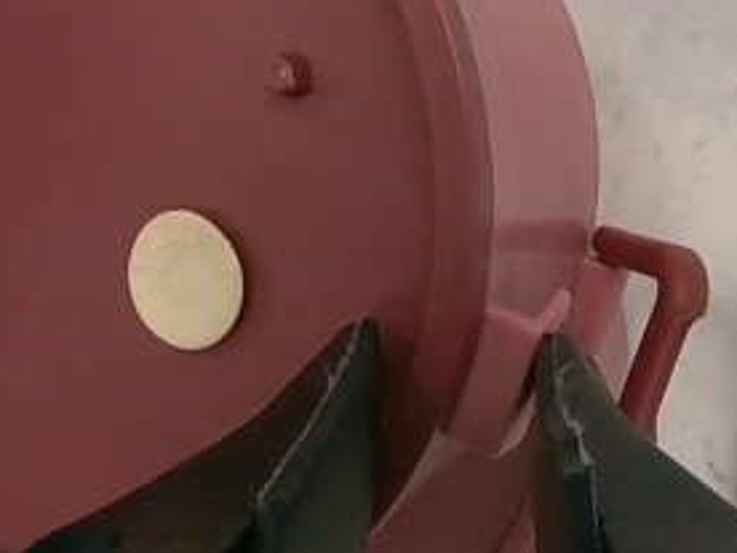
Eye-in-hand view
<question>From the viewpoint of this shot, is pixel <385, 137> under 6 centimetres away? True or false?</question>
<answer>false</answer>
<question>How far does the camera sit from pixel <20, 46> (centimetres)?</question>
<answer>17.4 centimetres</answer>
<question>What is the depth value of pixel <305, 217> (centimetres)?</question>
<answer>15.3 centimetres</answer>
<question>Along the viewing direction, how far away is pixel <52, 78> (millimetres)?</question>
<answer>172 millimetres</answer>
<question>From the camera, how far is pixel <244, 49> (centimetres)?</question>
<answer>15.5 centimetres</answer>
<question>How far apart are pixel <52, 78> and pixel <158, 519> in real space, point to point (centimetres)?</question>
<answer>10.5 centimetres</answer>
